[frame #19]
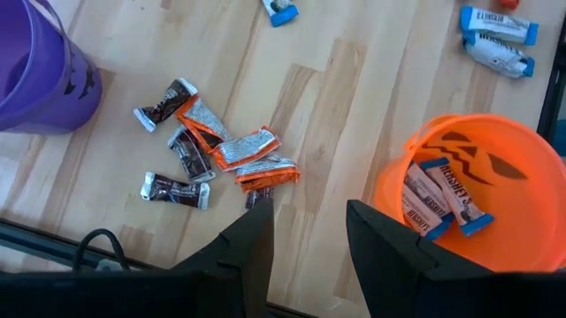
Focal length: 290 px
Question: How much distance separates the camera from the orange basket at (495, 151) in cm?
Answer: 27.7 cm.

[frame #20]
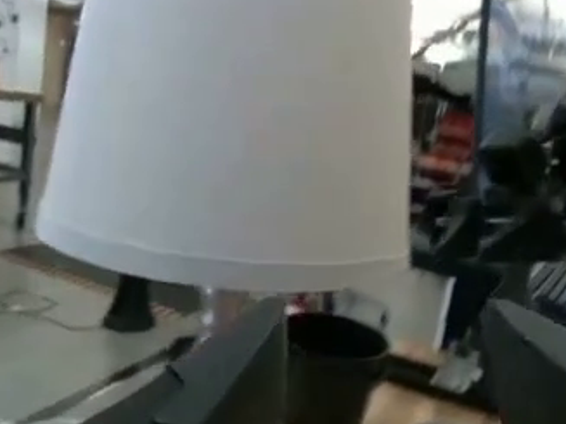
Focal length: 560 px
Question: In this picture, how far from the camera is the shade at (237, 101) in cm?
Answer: 30.5 cm.

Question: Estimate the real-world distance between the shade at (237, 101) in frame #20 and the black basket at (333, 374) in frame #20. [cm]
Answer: 40.7 cm.

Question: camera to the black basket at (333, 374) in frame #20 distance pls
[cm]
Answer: 62.2 cm.

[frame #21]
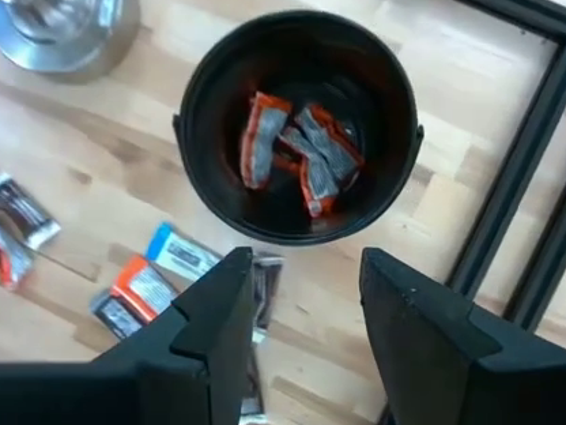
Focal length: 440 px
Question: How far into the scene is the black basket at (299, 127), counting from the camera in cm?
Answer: 37.7 cm.

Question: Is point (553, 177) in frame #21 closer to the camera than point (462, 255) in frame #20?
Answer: Yes.

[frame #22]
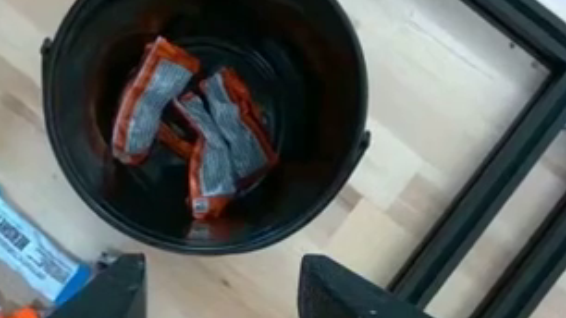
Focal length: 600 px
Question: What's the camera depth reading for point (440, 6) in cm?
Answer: 41.9 cm.

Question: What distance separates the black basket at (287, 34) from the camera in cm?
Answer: 34.9 cm.

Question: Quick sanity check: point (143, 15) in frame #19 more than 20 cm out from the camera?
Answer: Yes.

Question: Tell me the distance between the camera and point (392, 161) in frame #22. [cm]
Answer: 40.9 cm.

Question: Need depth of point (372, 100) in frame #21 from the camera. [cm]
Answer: 35.1 cm.

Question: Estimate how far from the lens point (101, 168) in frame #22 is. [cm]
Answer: 32.4 cm.

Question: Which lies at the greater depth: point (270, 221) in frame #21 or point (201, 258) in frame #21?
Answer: Point (201, 258) in frame #21.

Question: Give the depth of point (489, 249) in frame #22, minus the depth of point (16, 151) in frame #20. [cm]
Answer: -377.9 cm.

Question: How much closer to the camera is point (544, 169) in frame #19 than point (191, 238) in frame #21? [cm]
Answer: 15.6 cm.

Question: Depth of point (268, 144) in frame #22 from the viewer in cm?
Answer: 38.3 cm.

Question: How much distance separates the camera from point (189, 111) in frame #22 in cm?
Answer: 36.3 cm.

